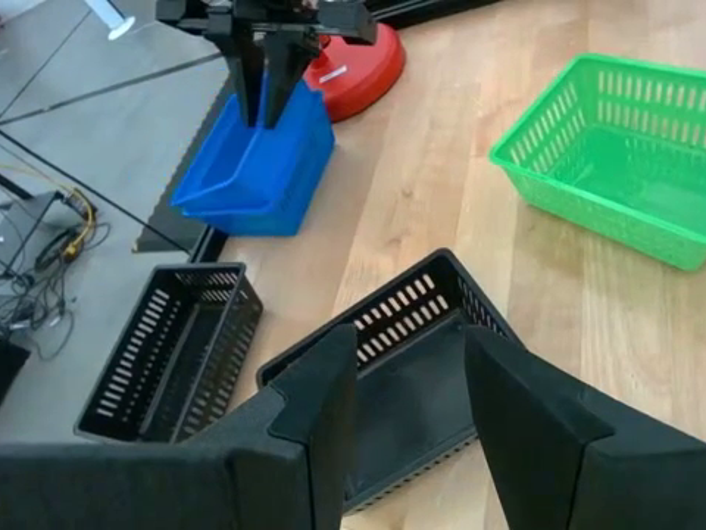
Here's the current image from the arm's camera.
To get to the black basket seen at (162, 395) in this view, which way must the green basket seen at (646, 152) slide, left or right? left
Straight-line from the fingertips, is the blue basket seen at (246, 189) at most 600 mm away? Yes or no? yes
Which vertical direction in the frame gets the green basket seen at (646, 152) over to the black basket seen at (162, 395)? down
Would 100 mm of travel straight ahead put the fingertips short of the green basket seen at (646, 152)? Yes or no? yes
